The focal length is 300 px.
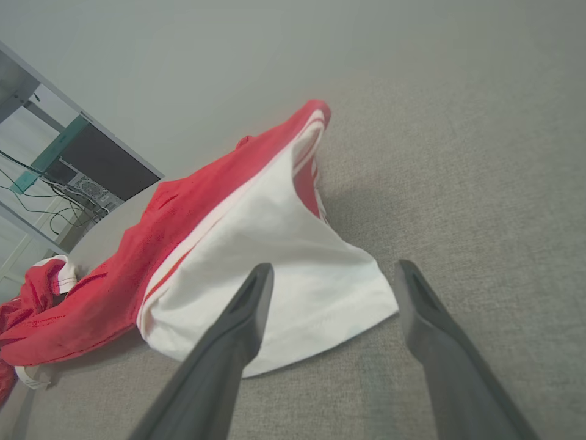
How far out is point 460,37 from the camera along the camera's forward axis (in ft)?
0.85

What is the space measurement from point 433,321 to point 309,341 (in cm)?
7.9

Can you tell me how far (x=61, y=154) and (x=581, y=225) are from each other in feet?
4.58

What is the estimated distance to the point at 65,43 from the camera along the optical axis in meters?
0.64

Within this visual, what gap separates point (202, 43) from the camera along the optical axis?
2.014 ft

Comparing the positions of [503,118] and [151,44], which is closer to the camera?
[503,118]

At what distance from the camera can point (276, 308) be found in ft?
0.48

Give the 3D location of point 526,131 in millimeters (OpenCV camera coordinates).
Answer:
(129, -50, 152)

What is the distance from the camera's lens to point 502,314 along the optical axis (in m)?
0.11

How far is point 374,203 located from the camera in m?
0.18

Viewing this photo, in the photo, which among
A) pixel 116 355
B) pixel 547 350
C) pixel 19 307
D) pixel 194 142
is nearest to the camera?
pixel 547 350

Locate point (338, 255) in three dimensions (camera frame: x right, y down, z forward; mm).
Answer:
(20, 16, 133)

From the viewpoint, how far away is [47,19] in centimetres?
60.5

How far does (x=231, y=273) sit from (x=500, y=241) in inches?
4.92

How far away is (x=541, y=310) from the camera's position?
0.343 ft

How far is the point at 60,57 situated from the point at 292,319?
79.9 cm

